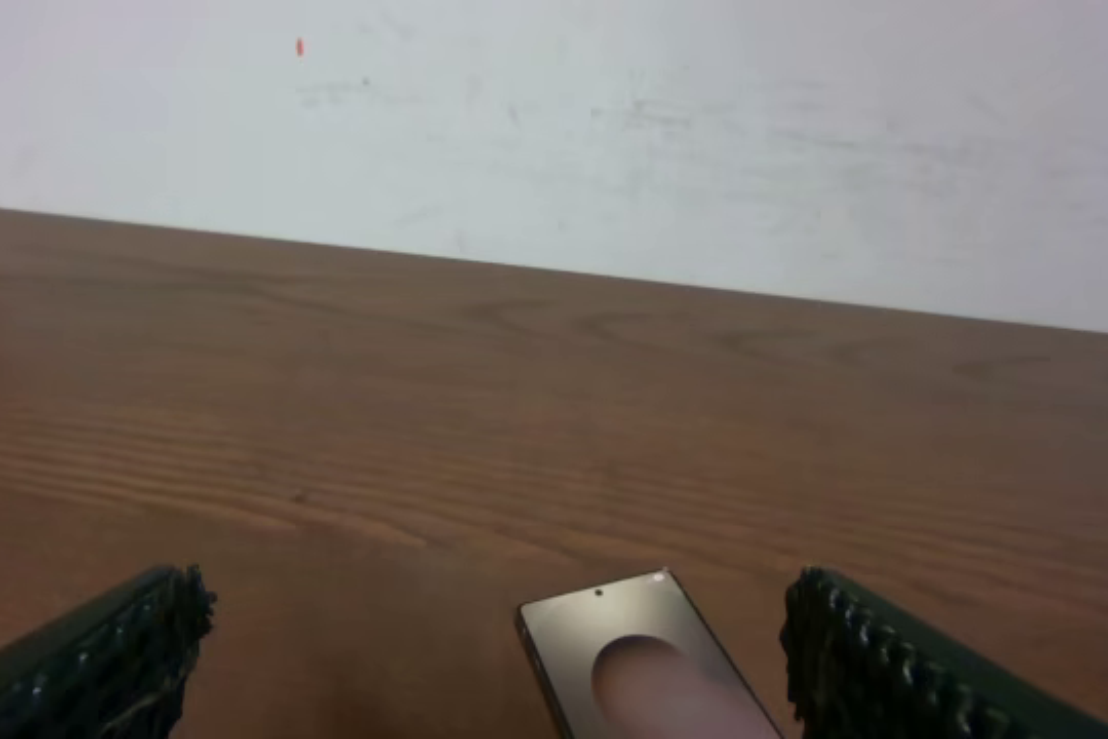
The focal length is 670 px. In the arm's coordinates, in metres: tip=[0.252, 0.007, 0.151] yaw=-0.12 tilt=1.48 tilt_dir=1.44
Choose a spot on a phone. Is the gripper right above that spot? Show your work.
Phone: at (641, 680)
Where the gripper would land: below the picture
Error right in the picture ~ 0.071 m
Error up in the picture ~ 0.093 m
Picture right, in the arm's axes = (cos(yaw), sin(yaw)) = (cos(-0.12), sin(-0.12)) = (0.993, -0.120)
Picture up, in the arm's axes = (-sin(yaw), cos(yaw)) = (0.120, 0.993)
Move = error right * picture right + error up * picture up = 0.071 * (0.993, -0.120) + 0.093 * (0.120, 0.993) = (0.082, 0.084) m
Goal = tip + move = (0.252, 0.007) + (0.082, 0.084) = (0.334, 0.091) m
Length of the move = sqrt(0.082**2 + 0.084**2) = 0.117 m
Lined up (within 0.02 m)? 0.117 >= 0.02, so no
